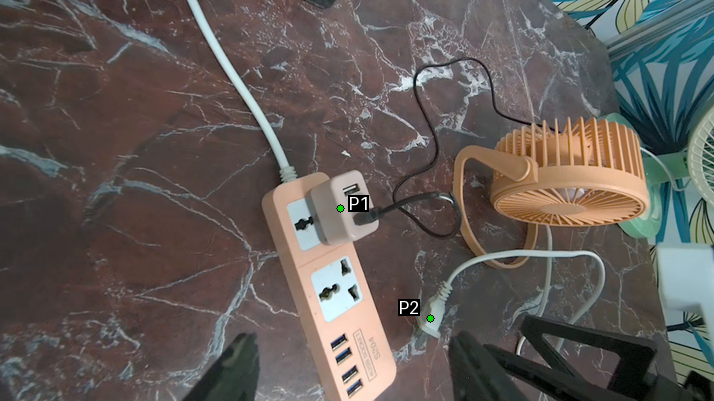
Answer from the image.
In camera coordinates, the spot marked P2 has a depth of 10.5 inches.
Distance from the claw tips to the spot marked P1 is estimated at 4.0 inches.
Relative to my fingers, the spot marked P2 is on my right.
